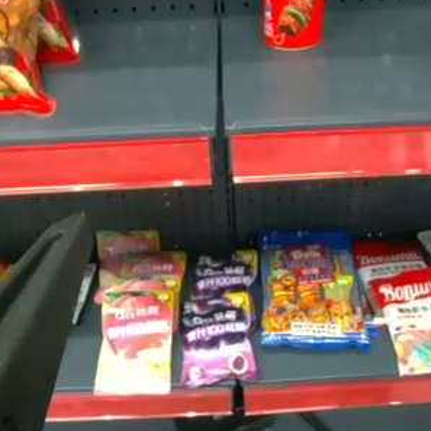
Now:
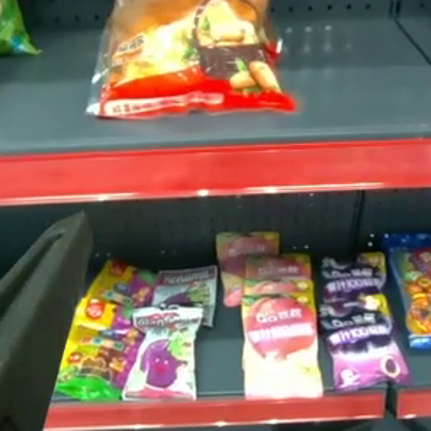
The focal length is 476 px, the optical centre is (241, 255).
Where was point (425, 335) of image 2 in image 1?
[277, 333]
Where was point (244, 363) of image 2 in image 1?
[99, 360]
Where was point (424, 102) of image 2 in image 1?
[180, 102]
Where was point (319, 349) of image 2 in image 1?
[174, 346]
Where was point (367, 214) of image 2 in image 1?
[240, 212]
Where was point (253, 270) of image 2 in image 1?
[128, 268]
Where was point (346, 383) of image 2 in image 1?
[191, 380]
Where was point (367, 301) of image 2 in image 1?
[232, 298]
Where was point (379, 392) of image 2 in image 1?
[226, 389]
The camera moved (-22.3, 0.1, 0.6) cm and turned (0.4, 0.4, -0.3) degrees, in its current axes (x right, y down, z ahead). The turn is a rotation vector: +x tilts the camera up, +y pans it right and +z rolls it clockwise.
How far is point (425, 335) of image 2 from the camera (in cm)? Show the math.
In image 1: (277, 333)
Lens distortion: small
Corrected for the turn = (277, 333) rotated by (-0.4, -0.4, 0.3) degrees = (273, 337)
Disparity in x = 273 - 425 = -152 px
Pixels from centre = 273 - 241 = 32 px
Depth = (focal length * move right - pixels from centre * move ahead) / disparity = (476 * (-22.3) - 32 * 0.6) / (-152) = (-10614.8 - 19.2) / (-152) = -10634 / (-152) = 70.0 cm
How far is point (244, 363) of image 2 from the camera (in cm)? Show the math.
In image 1: (99, 360)
Lens distortion: small
Corrected for the turn = (99, 360) rotated by (-0.4, -0.4, 0.3) degrees = (95, 363)
Disparity in x = 95 - 244 = -149 px
Pixels from centre = 95 - 241 = -146 px
Depth = (focal length * move right - pixels from centre * move ahead) / disparity = (476 * (-22.3) - (-146) * 0.6) / (-149) = (-10614.8 - (-87.6)) / (-149) = -10527.2 / (-149) = 70.7 cm
